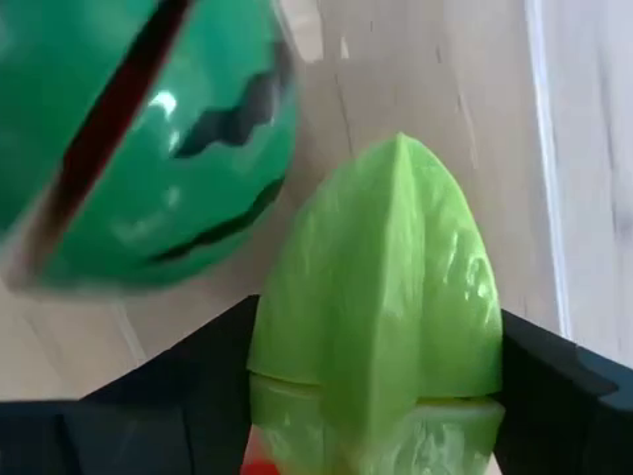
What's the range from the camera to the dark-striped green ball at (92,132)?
I'd estimate 5.5 cm.

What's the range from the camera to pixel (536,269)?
I'd estimate 11.3 cm.

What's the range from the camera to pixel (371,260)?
I'd estimate 7.4 cm.

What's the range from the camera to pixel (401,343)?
I'd estimate 7.4 cm.

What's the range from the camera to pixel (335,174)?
I'd estimate 8.4 cm.

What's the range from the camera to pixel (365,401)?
I'd estimate 7.2 cm.

